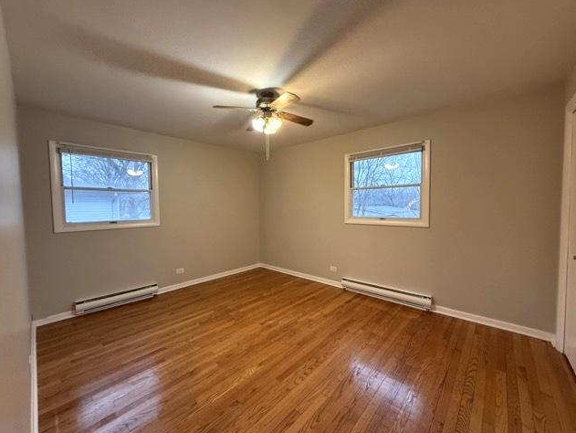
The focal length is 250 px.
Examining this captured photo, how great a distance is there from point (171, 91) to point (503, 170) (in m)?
3.43

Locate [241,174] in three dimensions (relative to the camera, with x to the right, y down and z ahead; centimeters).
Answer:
(-90, -82, 482)

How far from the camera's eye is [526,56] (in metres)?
1.83

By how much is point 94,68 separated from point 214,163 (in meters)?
2.45

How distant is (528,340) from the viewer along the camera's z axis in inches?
94.4

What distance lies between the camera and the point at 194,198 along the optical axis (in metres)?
4.17

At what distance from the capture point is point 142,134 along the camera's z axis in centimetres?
356

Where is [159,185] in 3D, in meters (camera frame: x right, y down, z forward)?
(-1.94, -0.46, 3.76)

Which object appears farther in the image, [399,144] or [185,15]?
[399,144]

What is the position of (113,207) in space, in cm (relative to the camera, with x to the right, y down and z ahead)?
(-239, -12, 341)

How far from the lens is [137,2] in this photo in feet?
4.40

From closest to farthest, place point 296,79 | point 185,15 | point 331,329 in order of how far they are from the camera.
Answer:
point 185,15 < point 296,79 < point 331,329

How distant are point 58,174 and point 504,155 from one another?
496cm

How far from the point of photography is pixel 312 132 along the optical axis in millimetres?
3764

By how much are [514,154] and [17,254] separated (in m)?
4.27

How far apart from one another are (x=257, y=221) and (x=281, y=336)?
2.94m

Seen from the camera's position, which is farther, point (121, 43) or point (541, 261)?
point (541, 261)

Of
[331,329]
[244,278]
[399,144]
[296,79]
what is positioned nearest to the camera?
[296,79]

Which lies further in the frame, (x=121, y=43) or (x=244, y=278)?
(x=244, y=278)

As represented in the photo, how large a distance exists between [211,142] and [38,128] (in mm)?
2062

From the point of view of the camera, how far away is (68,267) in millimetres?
3022

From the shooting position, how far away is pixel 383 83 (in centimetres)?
224

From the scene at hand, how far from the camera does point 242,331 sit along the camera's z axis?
8.70 feet
